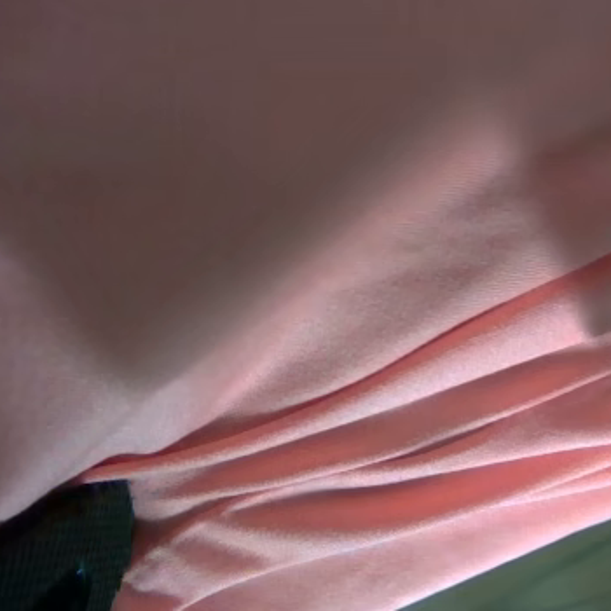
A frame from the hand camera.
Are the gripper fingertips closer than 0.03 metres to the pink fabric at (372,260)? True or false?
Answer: False.
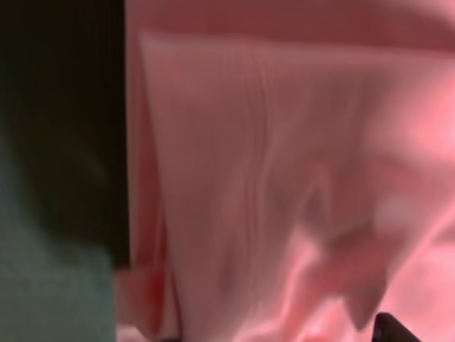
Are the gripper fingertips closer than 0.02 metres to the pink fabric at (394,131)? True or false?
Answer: False.
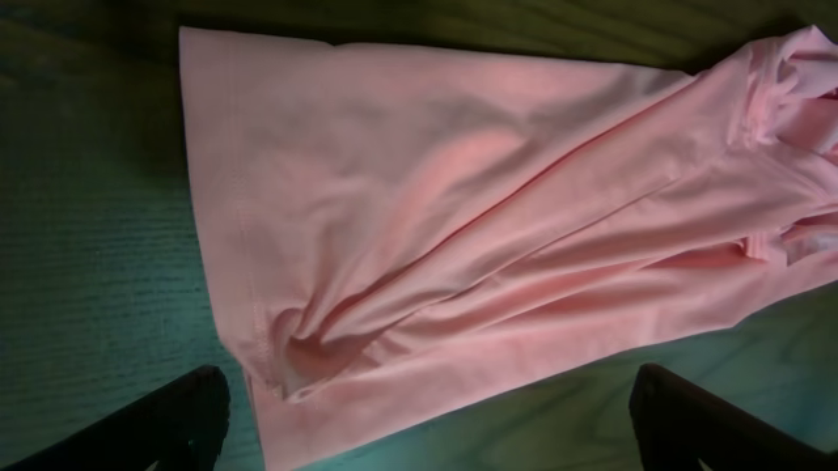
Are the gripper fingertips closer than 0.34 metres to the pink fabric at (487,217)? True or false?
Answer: True.
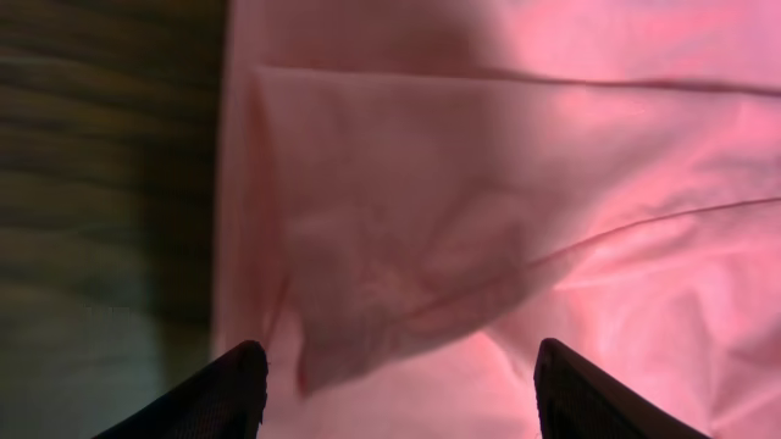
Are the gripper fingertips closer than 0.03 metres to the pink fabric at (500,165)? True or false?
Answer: False.
